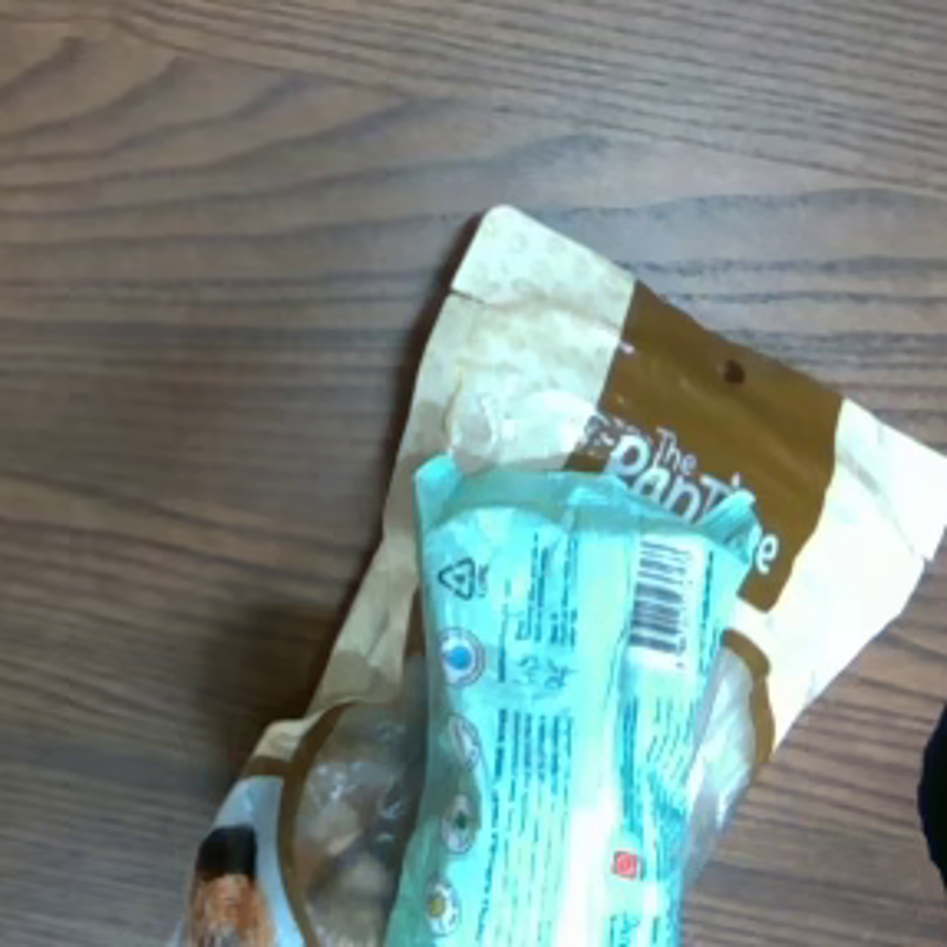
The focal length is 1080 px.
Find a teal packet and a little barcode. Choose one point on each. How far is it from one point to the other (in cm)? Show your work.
Teal packet: pixel (579, 585), depth ≈ 24.3 cm
Little barcode: pixel (668, 562), depth ≈ 24.4 cm
Offset in the image plane ≈ 2.1 cm
Depth offset = 24.4 - 24.3 = 0.1 cm
Distance = √(offset in the image plane² + depth offset²) = √(2.1² + 0.1²) = 2.1 cm
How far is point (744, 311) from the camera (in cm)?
29.7
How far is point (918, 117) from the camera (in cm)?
29.7
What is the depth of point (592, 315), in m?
0.271
